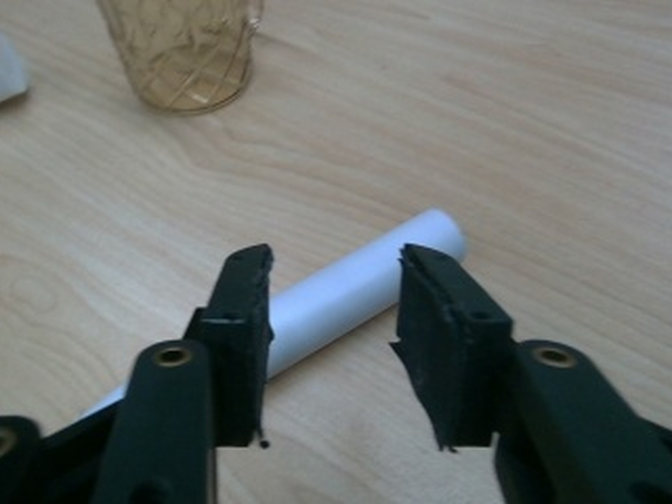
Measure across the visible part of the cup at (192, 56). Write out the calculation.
Physical size ≈ 6.8 cm
Edges: (120, 56), (250, 56)
Size in pixels = 250 − 120 = 130 px
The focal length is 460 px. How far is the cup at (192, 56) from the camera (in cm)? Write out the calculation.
Distance from the camera = focal length × physical size ÷ size in pixels = 460 × 6.8 ÷ 130 = 24.1 cm
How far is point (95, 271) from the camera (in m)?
0.20
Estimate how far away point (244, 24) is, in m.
0.24
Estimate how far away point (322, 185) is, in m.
0.22
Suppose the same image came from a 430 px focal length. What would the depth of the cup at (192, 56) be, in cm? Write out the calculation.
Distance from the camera = focal length × physical size ÷ size in pixels = 430 × 6.8 ÷ 130 = 22.5 cm
